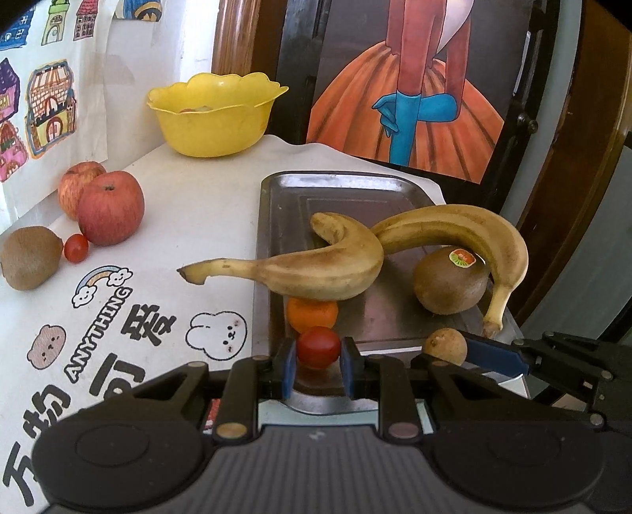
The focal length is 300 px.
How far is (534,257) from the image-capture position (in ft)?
2.320

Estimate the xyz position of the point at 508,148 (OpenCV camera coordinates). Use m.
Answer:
(0.640, -0.423, 0.760)

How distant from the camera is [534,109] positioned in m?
0.660

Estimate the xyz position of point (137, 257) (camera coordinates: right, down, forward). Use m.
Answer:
(-0.155, -0.015, 0.218)

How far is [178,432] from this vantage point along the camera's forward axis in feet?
0.177

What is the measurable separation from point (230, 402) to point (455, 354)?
0.430 feet

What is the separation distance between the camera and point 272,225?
27.5cm

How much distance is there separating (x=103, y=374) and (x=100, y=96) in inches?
13.80

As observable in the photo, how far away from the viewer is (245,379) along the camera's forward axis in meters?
0.085

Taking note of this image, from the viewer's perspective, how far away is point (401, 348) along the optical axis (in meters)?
0.193

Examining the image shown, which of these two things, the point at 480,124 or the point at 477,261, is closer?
the point at 477,261

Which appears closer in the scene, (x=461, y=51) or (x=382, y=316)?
(x=382, y=316)

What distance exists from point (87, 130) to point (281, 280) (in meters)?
0.343

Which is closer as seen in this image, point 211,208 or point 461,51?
point 211,208

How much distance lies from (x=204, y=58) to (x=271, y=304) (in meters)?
0.509

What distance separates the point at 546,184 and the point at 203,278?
957 mm

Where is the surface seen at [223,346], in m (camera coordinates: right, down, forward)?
(-0.059, 0.044, 0.173)

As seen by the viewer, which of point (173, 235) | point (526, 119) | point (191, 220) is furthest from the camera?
point (526, 119)

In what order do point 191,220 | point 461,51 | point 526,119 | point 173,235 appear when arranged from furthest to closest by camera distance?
1. point 526,119
2. point 461,51
3. point 191,220
4. point 173,235

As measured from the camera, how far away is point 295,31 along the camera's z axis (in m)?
0.528

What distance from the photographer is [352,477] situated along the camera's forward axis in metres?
0.045

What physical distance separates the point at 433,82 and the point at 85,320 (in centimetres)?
87.6

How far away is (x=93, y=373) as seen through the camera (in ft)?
0.438
